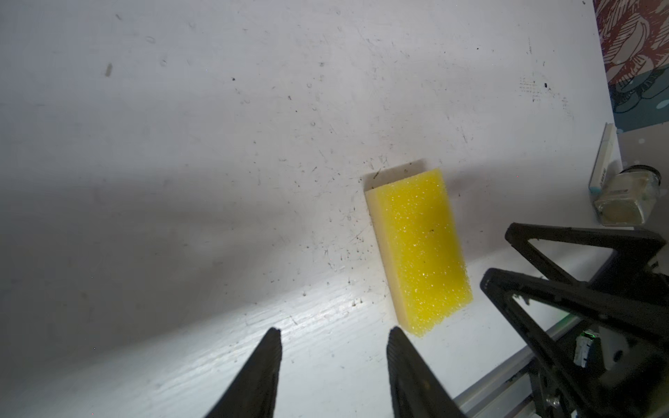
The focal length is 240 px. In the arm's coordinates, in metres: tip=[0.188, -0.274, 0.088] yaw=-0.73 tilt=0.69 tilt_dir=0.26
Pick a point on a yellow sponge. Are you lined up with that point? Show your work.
Yellow sponge: pixel (409, 209)
Going straight down, the gripper lands at: (284, 291)
Error right in the image: about 0.096 m
Error up in the image: about 0.055 m
Image right, in the arm's axes = (cos(yaw), sin(yaw)) = (cos(-0.73), sin(-0.73)) = (0.745, -0.667)
Image up, in the arm's axes = (-sin(yaw), cos(yaw)) = (0.667, 0.745)
Move = error right * image right + error up * image up = 0.096 * (0.745, -0.667) + 0.055 * (0.667, 0.745) = (0.108, -0.023) m
Goal = tip + move = (0.188, -0.274) + (0.108, -0.023) = (0.296, -0.297) m
Length of the move = sqrt(0.108^2 + (-0.023)^2) = 0.110 m
Lined up (within 0.02 m)? 0.110 >= 0.02, so no
